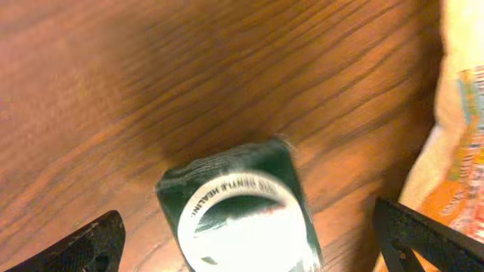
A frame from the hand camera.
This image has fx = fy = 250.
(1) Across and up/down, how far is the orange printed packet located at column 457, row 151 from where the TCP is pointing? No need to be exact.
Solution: Aiming the tool tip at the orange printed packet located at column 457, row 151 without moving forward requires 119 millimeters to the right and 8 millimeters up.
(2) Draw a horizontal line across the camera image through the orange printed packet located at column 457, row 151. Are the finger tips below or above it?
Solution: In the camera image, the finger tips are below the orange printed packet located at column 457, row 151.
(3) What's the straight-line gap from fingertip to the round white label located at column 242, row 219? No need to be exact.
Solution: The gap from the gripper tips to the round white label located at column 242, row 219 is around 10 millimeters.
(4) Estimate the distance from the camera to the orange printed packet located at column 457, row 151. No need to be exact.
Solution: The estimated depth of the orange printed packet located at column 457, row 151 from the camera is 133 millimeters.
